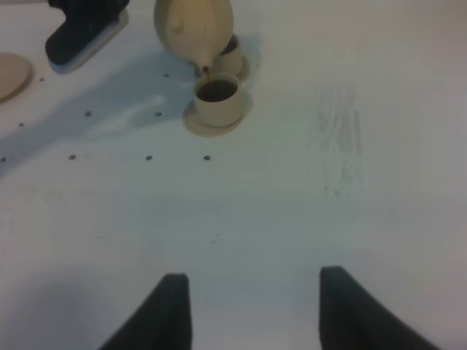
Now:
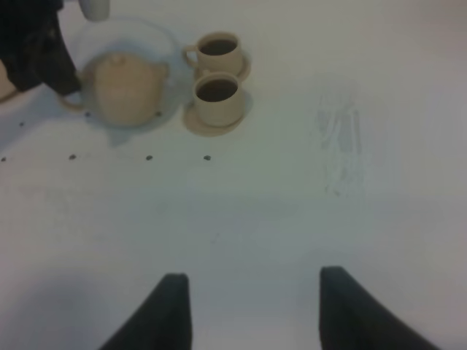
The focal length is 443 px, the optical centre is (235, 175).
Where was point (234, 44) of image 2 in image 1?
[234, 45]
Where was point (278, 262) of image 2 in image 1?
[277, 262]
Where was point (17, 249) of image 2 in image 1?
[17, 249]
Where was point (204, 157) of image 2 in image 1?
[204, 158]
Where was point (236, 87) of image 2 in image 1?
[236, 88]
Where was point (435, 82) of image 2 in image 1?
[436, 82]
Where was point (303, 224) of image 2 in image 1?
[303, 224]
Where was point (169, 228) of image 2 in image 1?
[169, 228]
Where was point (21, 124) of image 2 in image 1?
[21, 124]
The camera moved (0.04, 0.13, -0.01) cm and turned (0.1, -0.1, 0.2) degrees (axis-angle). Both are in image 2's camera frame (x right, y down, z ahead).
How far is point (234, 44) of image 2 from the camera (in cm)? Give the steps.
In image 1: (234, 45)
Lens distortion: small
With the camera's turn undone = (234, 45) rotated by (-0.1, 0.1, -0.2) degrees = (234, 46)
Parallax in y = 46 - 44 = 2 px, too small to triangulate
Estimated depth: about 54.1 cm
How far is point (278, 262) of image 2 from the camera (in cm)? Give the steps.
In image 1: (277, 262)
Lens distortion: small
With the camera's turn undone = (277, 262) rotated by (-0.1, 0.1, -0.2) degrees = (278, 263)
Parallax in y = 263 - 262 = 1 px, too small to triangulate
Estimated depth: about 37.7 cm
